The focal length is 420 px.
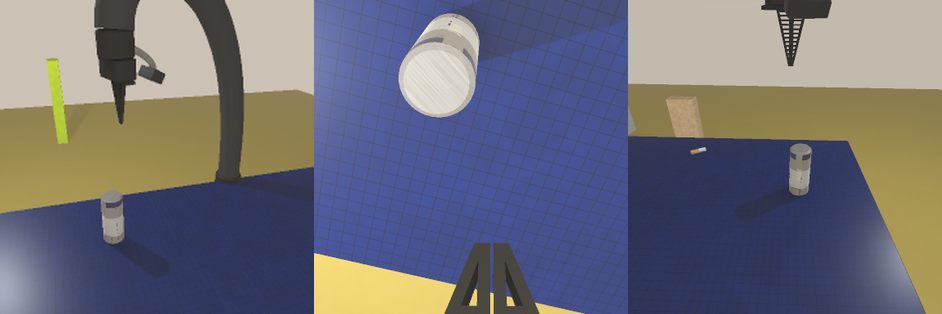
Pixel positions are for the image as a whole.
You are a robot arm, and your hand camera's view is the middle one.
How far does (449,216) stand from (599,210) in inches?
6.98

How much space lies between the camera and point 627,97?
1.384 ft

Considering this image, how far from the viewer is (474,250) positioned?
100mm

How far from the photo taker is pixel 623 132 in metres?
0.44

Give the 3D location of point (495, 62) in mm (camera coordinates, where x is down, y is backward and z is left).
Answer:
(-93, -411, -24)

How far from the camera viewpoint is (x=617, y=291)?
54.3cm

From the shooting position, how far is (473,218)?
49.8 cm

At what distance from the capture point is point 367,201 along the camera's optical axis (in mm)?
492

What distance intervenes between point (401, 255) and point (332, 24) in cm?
28.5

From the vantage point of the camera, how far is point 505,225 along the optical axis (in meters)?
0.50

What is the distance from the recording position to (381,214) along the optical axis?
0.50 m

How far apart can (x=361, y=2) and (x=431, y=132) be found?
0.14 metres

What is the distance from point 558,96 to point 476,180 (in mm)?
131

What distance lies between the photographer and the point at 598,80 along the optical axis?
41.5cm

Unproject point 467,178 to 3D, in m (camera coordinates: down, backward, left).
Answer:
(0.024, -0.473, 0.004)

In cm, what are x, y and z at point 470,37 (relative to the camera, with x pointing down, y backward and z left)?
(-9.7, -33.9, 0.0)
